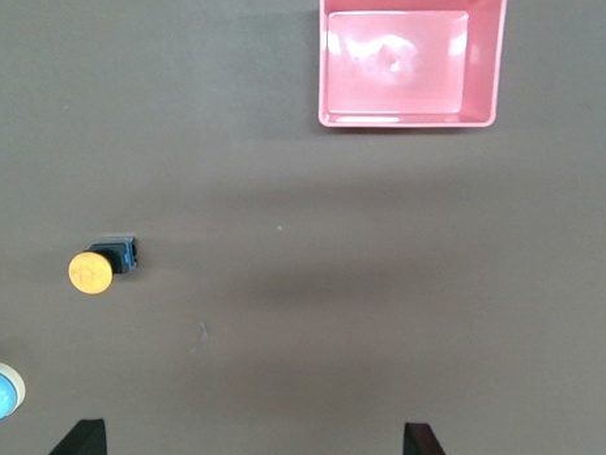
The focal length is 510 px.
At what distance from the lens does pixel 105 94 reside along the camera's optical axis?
0.484 meters

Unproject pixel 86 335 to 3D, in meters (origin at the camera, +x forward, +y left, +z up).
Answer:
(0.542, 0.237, -0.118)

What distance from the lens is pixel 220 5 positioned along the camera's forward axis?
0.466 metres

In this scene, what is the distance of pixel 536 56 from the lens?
0.476m

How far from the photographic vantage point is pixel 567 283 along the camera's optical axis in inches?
20.73

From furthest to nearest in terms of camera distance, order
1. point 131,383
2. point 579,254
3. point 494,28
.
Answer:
point 131,383 → point 579,254 → point 494,28

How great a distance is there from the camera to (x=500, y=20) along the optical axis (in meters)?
0.404

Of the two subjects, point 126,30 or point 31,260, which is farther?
point 31,260

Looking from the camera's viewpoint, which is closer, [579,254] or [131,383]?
[579,254]

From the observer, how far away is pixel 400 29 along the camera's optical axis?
1.537ft

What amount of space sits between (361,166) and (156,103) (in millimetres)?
206

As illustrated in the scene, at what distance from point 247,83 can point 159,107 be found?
0.087 m

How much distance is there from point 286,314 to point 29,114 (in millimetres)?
324

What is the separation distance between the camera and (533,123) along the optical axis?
0.490 m

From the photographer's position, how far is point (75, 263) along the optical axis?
44.3cm

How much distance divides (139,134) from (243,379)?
283mm

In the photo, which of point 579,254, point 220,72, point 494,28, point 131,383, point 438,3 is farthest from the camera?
point 131,383

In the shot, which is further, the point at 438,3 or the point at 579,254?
the point at 579,254

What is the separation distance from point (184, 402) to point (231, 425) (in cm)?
6.0

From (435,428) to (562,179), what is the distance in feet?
0.988

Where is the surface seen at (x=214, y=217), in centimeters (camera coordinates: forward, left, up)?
(51.2, 8.9, 0.9)

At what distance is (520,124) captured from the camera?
490 mm

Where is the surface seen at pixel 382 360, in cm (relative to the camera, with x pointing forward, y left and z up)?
(54.7, -8.6, -14.5)
